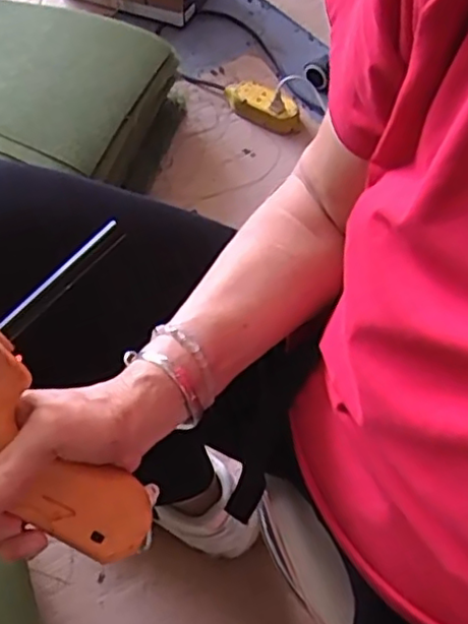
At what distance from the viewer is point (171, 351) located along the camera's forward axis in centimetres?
38.8

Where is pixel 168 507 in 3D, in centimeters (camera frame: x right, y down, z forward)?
(-6.8, 19.7, 67.2)

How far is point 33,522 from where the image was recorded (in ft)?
1.10

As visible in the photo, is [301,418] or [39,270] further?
[39,270]

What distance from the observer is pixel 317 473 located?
42.8cm

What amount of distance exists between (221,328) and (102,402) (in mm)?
91

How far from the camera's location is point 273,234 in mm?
433

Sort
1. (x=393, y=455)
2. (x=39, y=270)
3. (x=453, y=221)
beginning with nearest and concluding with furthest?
(x=453, y=221) < (x=393, y=455) < (x=39, y=270)

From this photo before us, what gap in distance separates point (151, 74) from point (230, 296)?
64.3 centimetres

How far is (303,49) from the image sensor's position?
1.17 m

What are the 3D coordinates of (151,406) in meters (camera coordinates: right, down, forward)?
(-0.047, 0.052, 0.367)

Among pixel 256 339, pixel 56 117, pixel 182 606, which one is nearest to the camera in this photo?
pixel 256 339

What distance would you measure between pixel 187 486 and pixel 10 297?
0.27m

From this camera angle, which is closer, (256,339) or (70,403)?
(70,403)

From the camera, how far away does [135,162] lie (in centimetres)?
96.7

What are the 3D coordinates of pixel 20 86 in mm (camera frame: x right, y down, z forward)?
(-304, -322, 882)

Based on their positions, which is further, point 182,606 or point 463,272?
point 182,606

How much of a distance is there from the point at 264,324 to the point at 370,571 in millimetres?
160

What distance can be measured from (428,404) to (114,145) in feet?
2.29

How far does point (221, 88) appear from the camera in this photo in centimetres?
110.3

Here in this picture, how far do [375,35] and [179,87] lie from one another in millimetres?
831

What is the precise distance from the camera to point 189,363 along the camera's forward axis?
1.274ft

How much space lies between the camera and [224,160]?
103.9 centimetres
